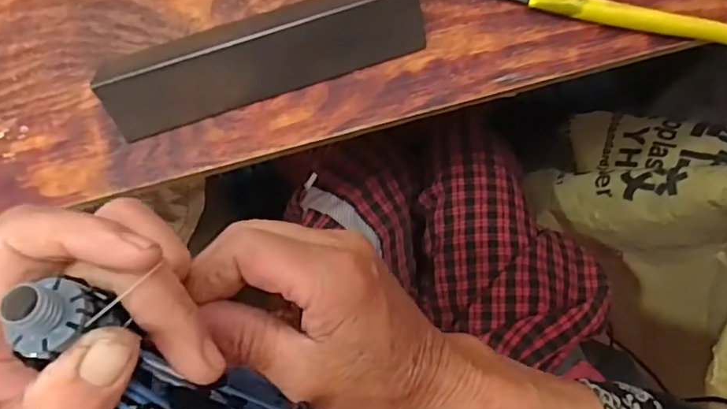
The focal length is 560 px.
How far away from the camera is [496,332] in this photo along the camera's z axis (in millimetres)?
496

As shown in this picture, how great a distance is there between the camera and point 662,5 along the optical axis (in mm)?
351

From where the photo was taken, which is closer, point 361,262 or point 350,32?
point 361,262

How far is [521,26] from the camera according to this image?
0.35 meters

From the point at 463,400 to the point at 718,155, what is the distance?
2.042 feet

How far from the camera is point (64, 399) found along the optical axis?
0.18 metres

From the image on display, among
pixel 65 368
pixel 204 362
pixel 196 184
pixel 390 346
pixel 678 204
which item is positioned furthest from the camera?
pixel 196 184

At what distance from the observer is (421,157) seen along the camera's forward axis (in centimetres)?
64.1

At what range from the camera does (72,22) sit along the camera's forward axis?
0.38m

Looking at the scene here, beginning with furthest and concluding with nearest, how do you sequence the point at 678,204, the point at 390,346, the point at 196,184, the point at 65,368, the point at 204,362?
the point at 196,184, the point at 678,204, the point at 390,346, the point at 204,362, the point at 65,368

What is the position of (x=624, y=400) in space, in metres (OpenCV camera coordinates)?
(0.134, 0.101, 0.271)

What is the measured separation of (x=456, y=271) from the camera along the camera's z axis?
1.792ft

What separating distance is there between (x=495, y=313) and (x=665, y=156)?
39.7cm

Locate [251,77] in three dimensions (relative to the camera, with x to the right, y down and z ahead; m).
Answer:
(-0.066, -0.077, 0.350)

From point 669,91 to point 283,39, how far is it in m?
0.92

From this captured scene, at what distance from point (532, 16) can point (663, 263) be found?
1.666 feet

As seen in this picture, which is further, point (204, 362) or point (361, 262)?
point (361, 262)

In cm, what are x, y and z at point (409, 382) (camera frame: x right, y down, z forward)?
(2.0, 7.6, 23.8)

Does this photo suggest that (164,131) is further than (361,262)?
Yes

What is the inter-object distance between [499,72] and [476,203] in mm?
225

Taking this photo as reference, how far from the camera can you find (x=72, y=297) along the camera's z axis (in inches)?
7.57

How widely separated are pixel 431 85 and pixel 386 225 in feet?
0.75

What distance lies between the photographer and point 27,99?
37.2 cm
